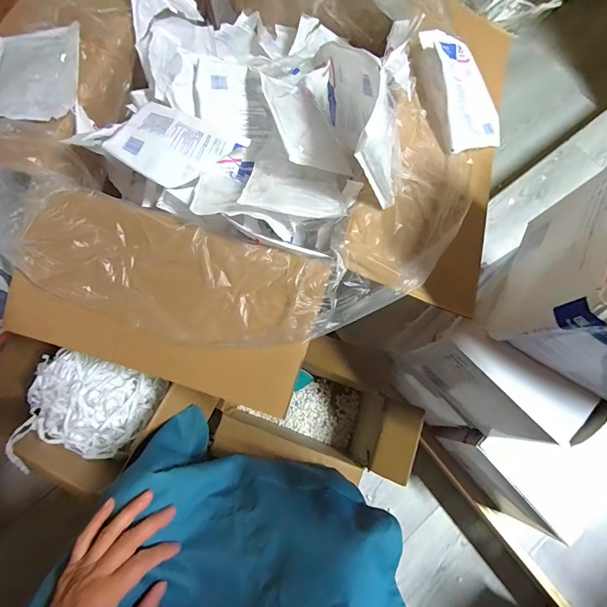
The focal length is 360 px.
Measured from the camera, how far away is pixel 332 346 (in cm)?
78.6

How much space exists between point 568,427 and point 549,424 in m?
0.024

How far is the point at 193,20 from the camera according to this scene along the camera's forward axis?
56.8cm

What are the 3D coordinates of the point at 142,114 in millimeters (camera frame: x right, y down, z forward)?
(-216, -255, 461)

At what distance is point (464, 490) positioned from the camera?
0.788 metres

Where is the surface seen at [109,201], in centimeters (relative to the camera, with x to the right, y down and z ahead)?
(-24.5, -13.0, 43.5)

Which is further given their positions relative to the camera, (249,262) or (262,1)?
(262,1)

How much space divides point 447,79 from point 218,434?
2.279 ft

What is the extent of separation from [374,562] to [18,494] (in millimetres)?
855

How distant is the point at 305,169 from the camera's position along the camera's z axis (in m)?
0.538

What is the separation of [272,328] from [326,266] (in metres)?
0.101

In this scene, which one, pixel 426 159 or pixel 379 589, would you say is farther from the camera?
pixel 426 159

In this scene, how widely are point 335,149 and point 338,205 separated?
0.122 metres

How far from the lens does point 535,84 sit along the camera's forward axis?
1184mm

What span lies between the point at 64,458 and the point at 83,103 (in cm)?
56.6

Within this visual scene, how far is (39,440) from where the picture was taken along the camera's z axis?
0.588 meters

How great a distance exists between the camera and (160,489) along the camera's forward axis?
0.426 m

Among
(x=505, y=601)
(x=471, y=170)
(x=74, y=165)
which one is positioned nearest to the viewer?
(x=74, y=165)

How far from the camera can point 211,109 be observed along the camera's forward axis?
49.8cm

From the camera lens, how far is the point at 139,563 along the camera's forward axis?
376 millimetres

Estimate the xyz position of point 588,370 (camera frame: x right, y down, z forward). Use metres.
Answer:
(0.356, 0.082, 0.470)

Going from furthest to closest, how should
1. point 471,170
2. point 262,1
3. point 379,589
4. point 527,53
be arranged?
1. point 527,53
2. point 262,1
3. point 471,170
4. point 379,589

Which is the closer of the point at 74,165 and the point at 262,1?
the point at 74,165
